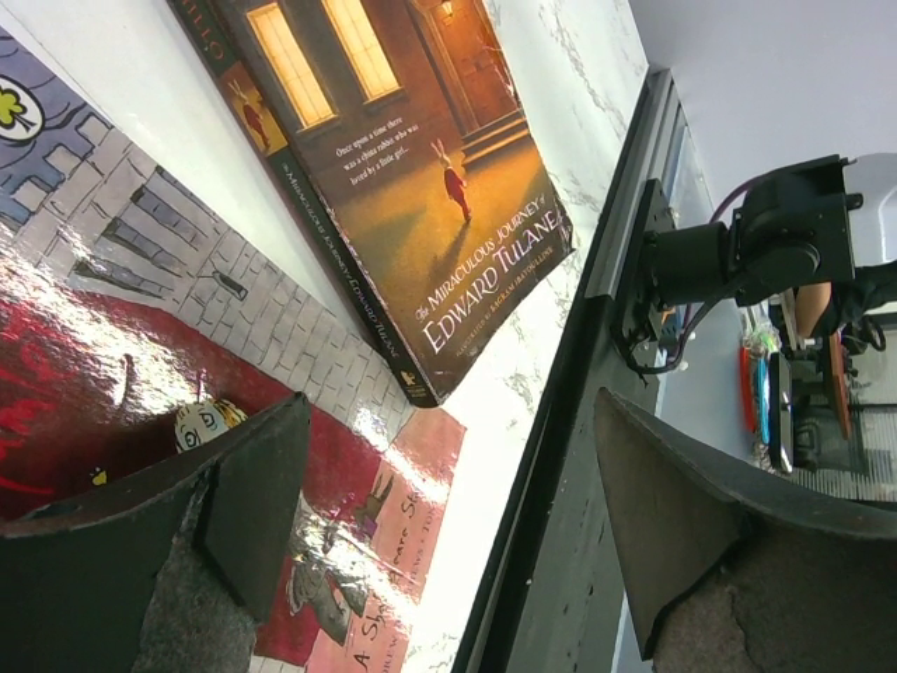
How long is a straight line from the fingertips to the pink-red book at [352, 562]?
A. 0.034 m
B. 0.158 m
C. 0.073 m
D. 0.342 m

C

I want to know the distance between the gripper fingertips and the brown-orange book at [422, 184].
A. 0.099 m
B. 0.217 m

A

